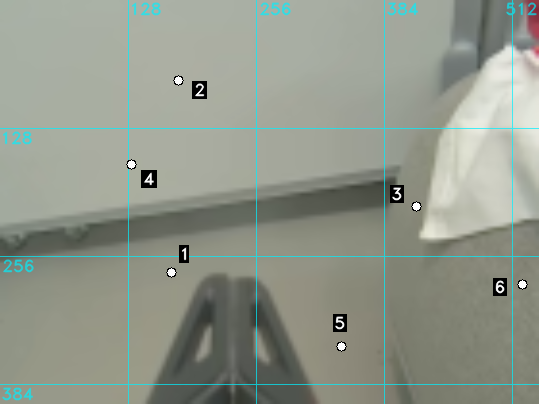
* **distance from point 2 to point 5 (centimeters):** 39.0
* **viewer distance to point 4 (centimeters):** 77.2
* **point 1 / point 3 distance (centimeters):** 48.5
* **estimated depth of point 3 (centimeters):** 41.0
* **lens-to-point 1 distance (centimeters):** 81.0
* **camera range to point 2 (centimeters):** 71.0
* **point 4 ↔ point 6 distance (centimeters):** 59.4
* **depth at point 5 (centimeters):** 66.2
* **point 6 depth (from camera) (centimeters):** 28.2
